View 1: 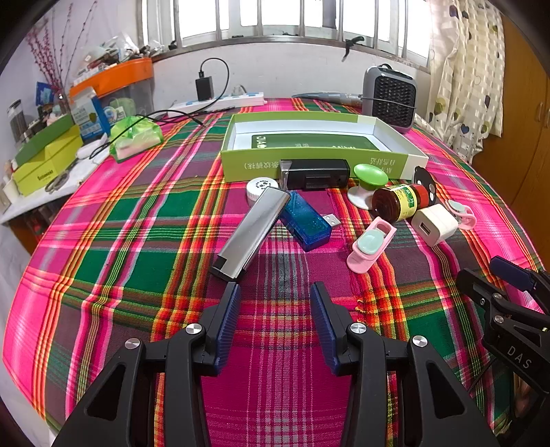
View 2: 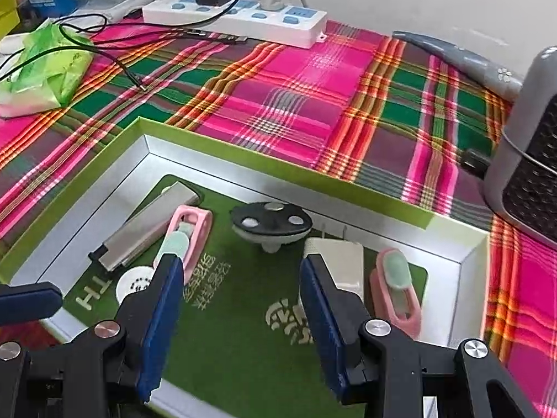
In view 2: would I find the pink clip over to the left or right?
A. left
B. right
A
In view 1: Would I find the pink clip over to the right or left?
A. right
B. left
A
